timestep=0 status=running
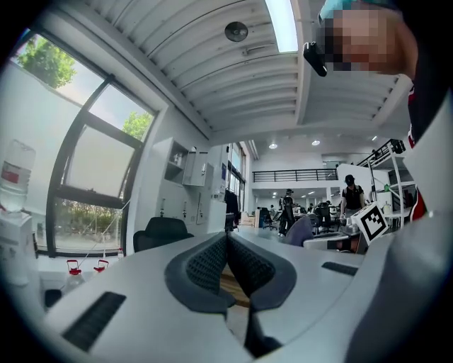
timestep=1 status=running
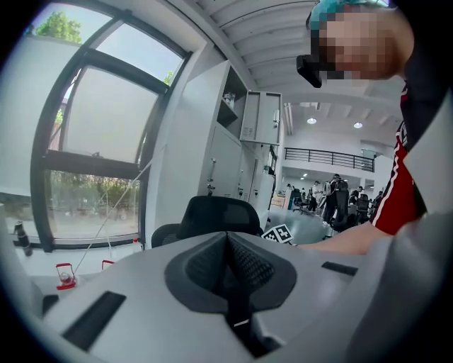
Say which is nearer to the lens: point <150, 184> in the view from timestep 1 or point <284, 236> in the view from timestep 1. point <284, 236> in the view from timestep 1
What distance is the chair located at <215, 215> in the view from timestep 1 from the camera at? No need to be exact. The depth is 0.4 meters.
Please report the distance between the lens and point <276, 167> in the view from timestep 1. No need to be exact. Roughly 5.7 meters.
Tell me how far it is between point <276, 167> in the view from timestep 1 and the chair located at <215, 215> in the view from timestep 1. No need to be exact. My estimate is 6.1 meters.
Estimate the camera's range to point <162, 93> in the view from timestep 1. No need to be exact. Somewhere near 0.8 meters.
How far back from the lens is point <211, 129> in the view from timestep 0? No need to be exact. 2.5 meters.
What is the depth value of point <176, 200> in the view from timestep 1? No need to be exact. Depth: 0.5 meters.
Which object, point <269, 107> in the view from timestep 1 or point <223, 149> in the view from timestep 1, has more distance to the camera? Point <269, 107> in the view from timestep 1 is deeper.
